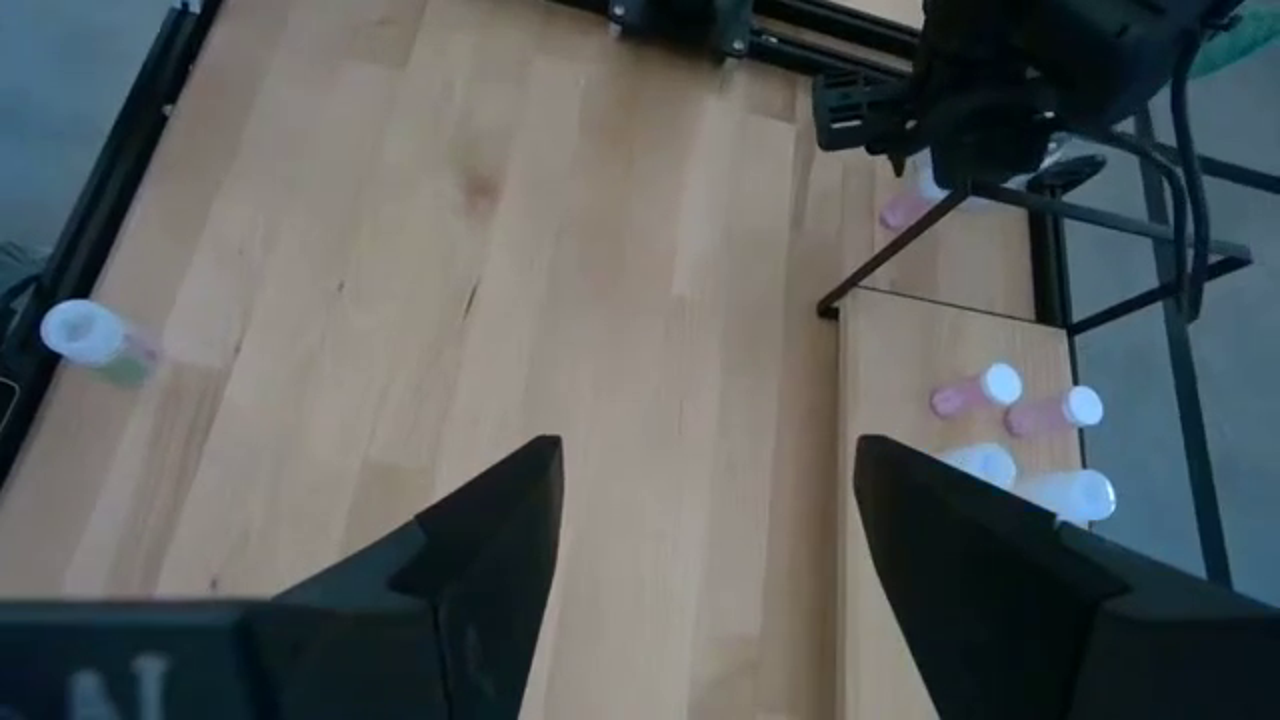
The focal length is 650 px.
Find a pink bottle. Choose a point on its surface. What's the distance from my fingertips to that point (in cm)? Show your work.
Where the fingertips would meet: at (699, 462), depth ≈ 10.9 cm
Pink bottle: at (993, 389), depth ≈ 42.1 cm
Forward = object depth − fingertip depth = 42.1 − 10.9 = 31.2 cm
Right of the fingertips ≈ 22.3 cm
Down from the fingertips ≈ 0.5 cm
Distance = √(forward² + right² + down²) = √(31.2² + 22.3² + 0.5²) = 38.4 cm
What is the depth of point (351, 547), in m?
0.406
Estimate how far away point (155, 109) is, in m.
0.461
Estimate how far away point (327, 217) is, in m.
0.466
